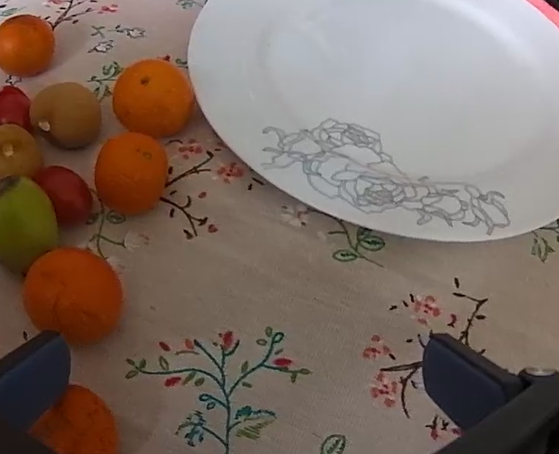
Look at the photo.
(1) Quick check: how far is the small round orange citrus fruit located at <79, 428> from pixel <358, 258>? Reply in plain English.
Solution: Best guess: 11.2 cm.
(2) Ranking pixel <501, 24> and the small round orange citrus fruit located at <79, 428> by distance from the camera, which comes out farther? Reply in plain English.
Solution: Pixel <501, 24>, by depth.
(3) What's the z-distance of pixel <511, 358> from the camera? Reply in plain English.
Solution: The camera is 18.1 cm from pixel <511, 358>.
